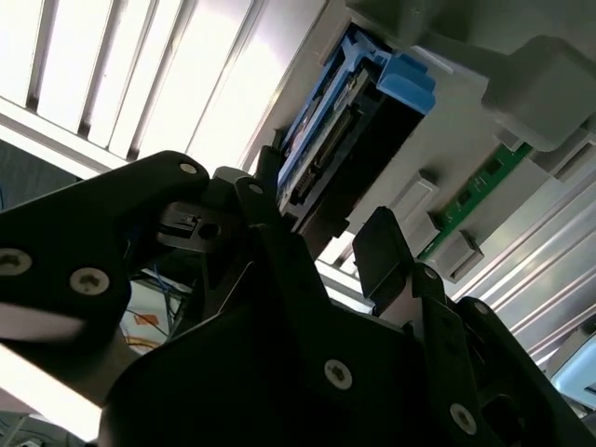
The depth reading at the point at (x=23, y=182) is 128.3 cm.
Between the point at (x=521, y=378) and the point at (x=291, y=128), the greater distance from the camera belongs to the point at (x=291, y=128).
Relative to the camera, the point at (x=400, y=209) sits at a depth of 29.0 cm.
